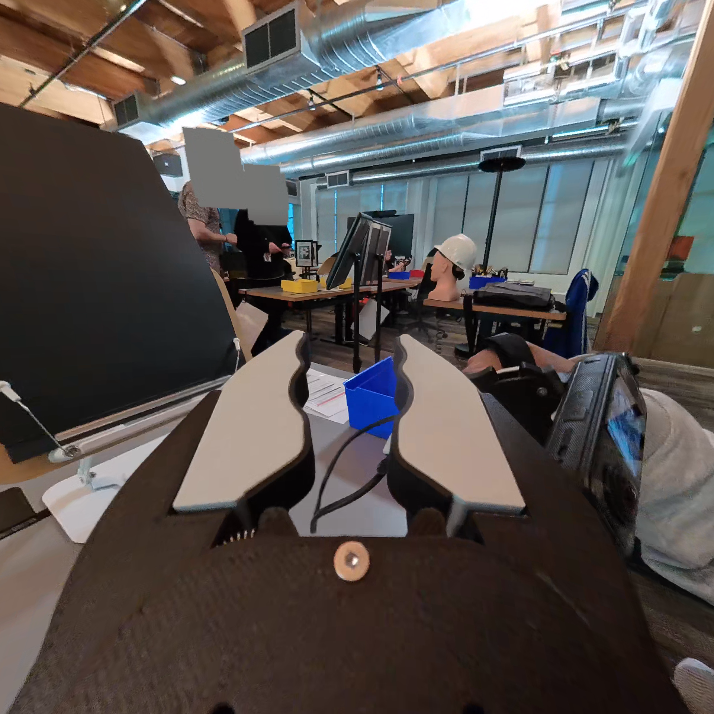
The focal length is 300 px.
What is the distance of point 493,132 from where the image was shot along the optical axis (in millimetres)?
4432

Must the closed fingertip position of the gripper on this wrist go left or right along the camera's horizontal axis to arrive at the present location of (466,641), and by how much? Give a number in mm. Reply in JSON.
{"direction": "right", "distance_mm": 17}

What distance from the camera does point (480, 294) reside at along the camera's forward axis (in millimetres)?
1692

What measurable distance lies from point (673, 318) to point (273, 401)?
4659 millimetres

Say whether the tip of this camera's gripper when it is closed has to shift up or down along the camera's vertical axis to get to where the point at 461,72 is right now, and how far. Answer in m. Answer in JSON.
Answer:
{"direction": "up", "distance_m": 3.766}

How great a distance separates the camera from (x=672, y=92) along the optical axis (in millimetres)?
2717

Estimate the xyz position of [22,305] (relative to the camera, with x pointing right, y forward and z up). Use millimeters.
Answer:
(-365, 327, 56)

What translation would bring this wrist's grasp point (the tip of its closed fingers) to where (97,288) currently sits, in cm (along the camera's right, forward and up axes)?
(-33.0, 23.9, 7.8)

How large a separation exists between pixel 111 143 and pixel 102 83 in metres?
5.767

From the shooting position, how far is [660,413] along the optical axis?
26.0 centimetres

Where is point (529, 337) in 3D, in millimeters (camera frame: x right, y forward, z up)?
(1147, 1989, 132)

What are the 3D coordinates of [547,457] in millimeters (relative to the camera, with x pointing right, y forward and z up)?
(46, 72, -24)

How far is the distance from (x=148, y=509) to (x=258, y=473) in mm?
22

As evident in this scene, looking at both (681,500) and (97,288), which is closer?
(681,500)

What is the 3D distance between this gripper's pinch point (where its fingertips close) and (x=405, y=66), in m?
4.849

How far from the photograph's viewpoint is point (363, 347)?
367.9cm

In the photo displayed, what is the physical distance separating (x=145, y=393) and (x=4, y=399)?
0.394ft

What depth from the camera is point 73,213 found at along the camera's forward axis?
393 mm

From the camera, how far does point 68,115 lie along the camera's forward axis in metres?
4.768

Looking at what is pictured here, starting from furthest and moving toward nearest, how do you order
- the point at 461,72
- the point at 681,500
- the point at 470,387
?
the point at 461,72
the point at 681,500
the point at 470,387

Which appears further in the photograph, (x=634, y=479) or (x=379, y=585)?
(x=634, y=479)

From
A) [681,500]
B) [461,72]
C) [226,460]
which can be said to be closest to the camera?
[226,460]

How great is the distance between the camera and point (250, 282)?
312.4cm

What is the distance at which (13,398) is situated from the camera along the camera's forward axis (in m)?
0.295

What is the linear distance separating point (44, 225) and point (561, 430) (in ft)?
1.852

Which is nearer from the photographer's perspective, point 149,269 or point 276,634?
point 276,634

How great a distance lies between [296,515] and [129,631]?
0.420 metres
